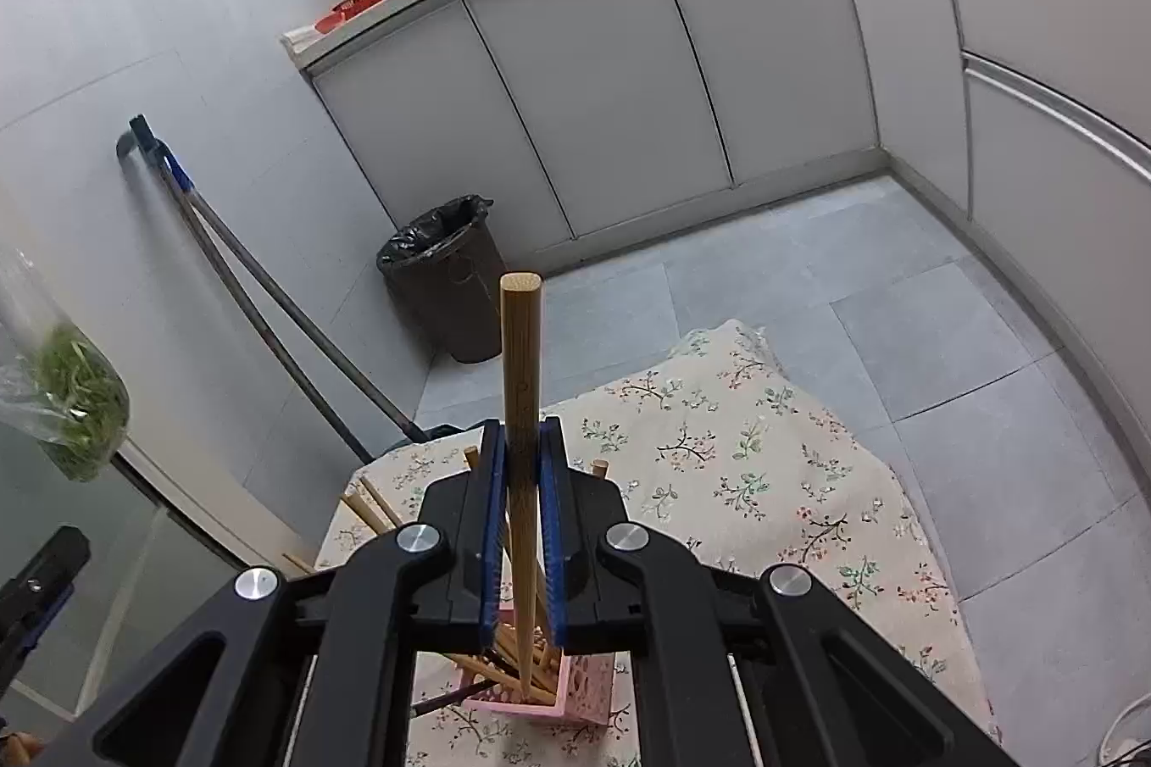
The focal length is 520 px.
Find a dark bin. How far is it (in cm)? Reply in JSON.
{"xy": [445, 266], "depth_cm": 104.1}
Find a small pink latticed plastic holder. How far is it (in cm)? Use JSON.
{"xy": [586, 675], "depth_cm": 27.7}
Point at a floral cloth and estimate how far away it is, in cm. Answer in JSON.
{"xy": [718, 453], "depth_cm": 43.4}
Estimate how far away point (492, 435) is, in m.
0.113
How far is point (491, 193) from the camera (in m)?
1.212
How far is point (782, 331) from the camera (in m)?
0.867
